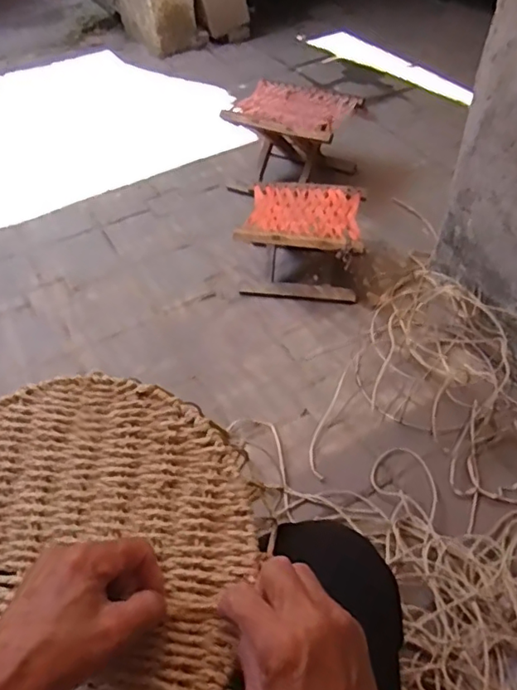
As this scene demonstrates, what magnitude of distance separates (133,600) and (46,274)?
1.232m

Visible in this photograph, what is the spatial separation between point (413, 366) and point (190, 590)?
91.5 cm

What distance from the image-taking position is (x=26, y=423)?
0.449 metres

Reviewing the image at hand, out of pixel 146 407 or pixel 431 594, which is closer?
pixel 146 407

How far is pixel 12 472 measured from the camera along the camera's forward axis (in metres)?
0.433

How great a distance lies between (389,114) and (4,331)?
152.9 cm

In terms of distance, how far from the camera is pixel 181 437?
0.427 meters

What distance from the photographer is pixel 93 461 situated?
42.8 centimetres

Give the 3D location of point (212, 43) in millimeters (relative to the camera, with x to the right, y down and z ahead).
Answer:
(-217, -1421, 2581)

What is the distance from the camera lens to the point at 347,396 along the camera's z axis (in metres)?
1.123

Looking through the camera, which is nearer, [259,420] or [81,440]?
[81,440]

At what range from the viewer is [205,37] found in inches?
100.62

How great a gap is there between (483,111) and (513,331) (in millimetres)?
471

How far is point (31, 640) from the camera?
29.1 centimetres

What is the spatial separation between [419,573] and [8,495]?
0.660 metres

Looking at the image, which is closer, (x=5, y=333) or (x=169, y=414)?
(x=169, y=414)

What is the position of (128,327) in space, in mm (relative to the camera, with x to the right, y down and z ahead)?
(-311, -40, 1303)

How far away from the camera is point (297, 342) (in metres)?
1.269

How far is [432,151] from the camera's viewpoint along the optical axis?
1.840 meters

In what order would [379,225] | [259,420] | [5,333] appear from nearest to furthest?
[259,420] → [5,333] → [379,225]

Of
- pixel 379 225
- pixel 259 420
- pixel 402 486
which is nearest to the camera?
pixel 402 486

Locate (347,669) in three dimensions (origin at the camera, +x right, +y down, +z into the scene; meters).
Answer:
(0.050, 0.182, 0.307)

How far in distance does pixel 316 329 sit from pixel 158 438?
0.895 m
